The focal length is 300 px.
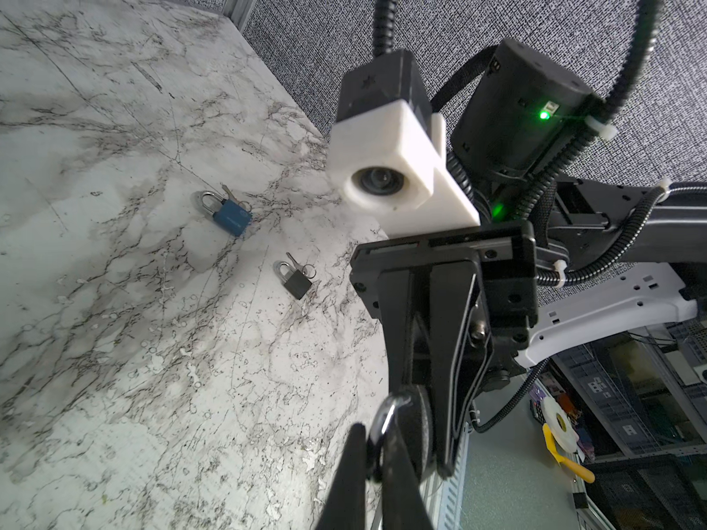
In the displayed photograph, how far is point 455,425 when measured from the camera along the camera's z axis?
12.4 centimetres

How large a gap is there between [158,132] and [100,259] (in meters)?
0.182

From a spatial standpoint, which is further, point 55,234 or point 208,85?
point 208,85

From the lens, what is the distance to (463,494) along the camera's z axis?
0.412m

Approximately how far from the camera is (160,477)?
230mm

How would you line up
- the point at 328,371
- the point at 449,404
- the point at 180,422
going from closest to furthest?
the point at 449,404 < the point at 180,422 < the point at 328,371

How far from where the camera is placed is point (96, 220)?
0.292m

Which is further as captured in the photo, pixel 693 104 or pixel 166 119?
pixel 693 104

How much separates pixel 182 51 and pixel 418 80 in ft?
1.756

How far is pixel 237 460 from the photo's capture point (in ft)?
0.871

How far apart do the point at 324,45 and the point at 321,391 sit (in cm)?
65.1

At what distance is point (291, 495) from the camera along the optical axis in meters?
0.279

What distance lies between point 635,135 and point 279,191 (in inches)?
24.67

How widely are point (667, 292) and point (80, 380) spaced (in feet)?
1.809

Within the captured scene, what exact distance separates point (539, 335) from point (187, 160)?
1.650ft

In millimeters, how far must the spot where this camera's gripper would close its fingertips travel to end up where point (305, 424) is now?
259

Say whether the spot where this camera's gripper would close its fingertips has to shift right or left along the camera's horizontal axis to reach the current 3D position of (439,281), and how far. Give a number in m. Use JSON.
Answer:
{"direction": "right", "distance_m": 0.036}

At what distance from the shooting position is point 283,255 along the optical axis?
41.9 cm

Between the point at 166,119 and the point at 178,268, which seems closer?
the point at 178,268

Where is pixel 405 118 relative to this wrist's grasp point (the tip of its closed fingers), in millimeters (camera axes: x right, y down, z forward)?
(12, -98, 4)

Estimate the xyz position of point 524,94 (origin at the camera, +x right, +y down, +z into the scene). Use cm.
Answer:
(9.2, -8.5, 15.4)

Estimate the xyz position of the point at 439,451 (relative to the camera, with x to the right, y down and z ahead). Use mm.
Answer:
(34, 67, 112)

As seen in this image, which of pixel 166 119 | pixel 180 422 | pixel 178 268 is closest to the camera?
pixel 180 422

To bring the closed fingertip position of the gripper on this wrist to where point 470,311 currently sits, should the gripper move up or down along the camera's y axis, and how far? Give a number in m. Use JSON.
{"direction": "up", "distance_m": 0.033}

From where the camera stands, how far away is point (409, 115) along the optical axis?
99mm

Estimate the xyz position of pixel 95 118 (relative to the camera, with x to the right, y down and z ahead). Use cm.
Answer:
(-27.6, -14.8, 34.2)

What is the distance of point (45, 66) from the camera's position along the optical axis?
334 millimetres
